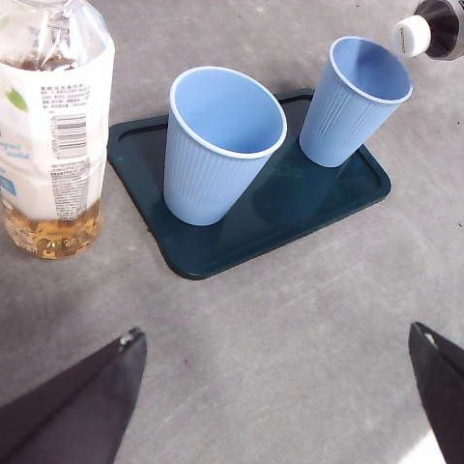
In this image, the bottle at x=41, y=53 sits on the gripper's left.
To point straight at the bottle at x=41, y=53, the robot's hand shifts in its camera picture up.
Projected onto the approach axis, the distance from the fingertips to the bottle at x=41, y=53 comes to 0.100 m.
